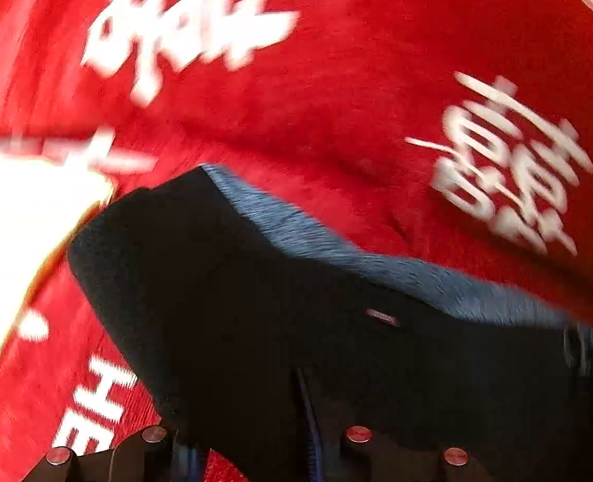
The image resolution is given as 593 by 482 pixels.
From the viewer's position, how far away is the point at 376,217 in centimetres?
30.6

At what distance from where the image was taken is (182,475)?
5.7 centimetres

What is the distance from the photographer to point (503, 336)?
209 millimetres

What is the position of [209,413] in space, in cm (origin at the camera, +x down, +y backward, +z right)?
(5.0, -8.2, -2.5)

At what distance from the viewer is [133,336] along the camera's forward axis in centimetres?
8.4

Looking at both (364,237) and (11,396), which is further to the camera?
(364,237)

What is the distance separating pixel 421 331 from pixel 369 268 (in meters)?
0.06

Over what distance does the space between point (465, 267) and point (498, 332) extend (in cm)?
8.8

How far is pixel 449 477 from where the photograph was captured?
0.169 ft

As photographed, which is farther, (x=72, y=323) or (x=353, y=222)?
(x=353, y=222)

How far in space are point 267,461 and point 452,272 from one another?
195 mm

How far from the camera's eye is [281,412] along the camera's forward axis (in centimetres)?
9.4

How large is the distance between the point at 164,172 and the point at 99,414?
0.23m

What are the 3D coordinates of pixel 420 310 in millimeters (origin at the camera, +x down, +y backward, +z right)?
(48, -220, 91)

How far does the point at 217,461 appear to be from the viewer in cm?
15.6

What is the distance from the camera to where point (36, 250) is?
0.686 feet

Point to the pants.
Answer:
[307, 351]

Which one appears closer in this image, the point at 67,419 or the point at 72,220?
the point at 67,419
